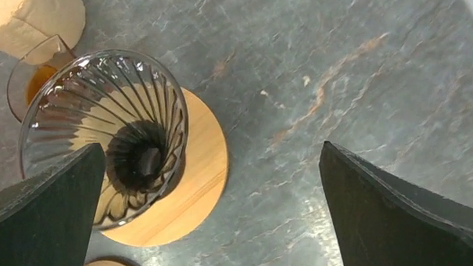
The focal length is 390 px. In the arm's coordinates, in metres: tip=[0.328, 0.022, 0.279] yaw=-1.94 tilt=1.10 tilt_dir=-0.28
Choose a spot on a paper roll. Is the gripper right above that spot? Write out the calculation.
Paper roll: pixel (7, 1)
Spot straight below the gripper: (257, 175)
Error right in the image ≈ -0.225 m
Error up in the image ≈ 0.162 m
Image right, in the arm's axes = (cos(yaw), sin(yaw)) = (cos(-1.94), sin(-1.94)) = (-0.361, -0.933)
Image up, in the arm's axes = (-sin(yaw), cos(yaw)) = (0.933, -0.361)
Move = error right × image right + error up × image up = -0.225 × (-0.361, -0.933) + 0.162 × (0.933, -0.361) = (0.232, 0.151) m
New position = tip + move = (0.328, 0.022) + (0.232, 0.151) = (0.560, 0.173) m
Length of the move = √(0.232² + 0.151²) = 0.277 m
Lined up (within 0.02 m)? 0.277 ≥ 0.02, so no
